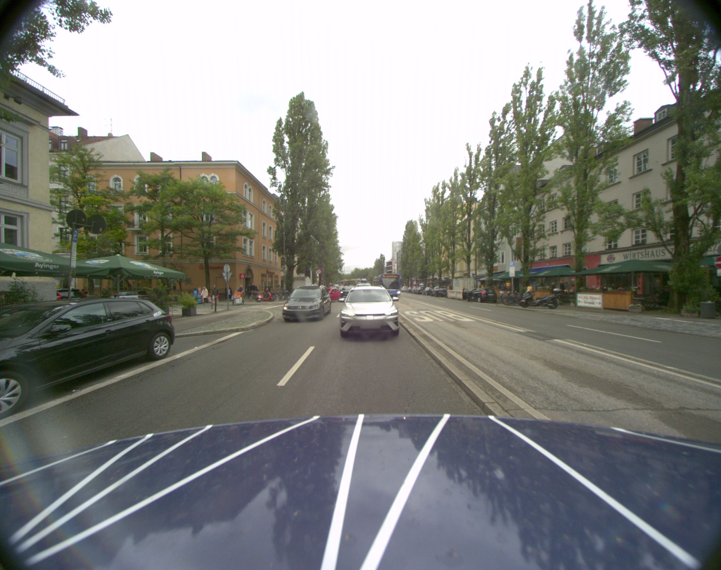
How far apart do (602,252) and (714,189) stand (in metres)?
15.2

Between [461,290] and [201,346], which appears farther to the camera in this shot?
[461,290]

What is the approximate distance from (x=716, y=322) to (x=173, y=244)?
146 ft

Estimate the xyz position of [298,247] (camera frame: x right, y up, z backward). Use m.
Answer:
(-8.13, 5.18, -32.70)

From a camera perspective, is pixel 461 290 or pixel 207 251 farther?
pixel 461 290

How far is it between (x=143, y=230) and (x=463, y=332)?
33.8 metres

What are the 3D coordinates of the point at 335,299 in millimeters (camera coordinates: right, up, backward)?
(-2712, -1127, -25715)

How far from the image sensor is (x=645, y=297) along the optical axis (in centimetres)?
1662

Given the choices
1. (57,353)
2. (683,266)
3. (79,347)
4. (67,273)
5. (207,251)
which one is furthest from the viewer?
(207,251)

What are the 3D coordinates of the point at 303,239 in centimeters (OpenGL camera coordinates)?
(-785, 650, -3417)

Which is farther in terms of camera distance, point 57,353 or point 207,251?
point 207,251

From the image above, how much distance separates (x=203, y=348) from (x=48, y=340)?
3734mm

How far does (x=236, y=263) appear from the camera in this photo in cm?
3136

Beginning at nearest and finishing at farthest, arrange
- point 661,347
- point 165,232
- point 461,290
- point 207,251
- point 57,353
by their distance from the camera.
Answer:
point 57,353
point 661,347
point 207,251
point 461,290
point 165,232

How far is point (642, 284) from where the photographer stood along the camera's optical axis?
67.1 ft

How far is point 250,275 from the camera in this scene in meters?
35.4

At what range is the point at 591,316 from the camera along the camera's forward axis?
1337 cm

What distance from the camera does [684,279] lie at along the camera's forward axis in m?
12.8

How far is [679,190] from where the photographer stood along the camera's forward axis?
12.9 meters

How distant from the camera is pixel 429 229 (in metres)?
54.9

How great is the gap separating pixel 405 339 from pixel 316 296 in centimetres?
664

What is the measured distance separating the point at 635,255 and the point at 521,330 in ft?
69.1

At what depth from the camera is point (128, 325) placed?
5058 millimetres
